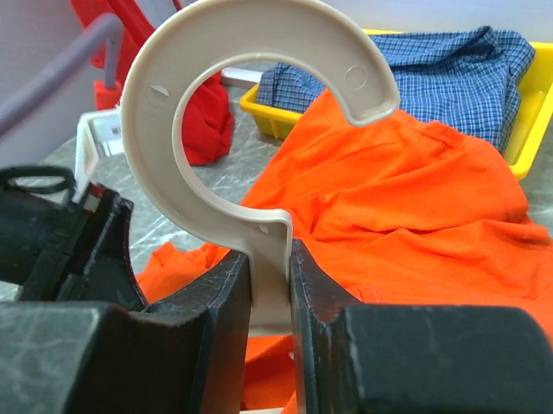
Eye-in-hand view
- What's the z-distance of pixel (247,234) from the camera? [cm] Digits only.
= 11.7
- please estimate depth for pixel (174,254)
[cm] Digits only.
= 40.7
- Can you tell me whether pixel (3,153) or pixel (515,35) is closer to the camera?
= pixel (515,35)
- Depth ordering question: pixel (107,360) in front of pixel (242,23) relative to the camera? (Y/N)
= Y
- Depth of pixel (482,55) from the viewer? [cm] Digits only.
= 44.5
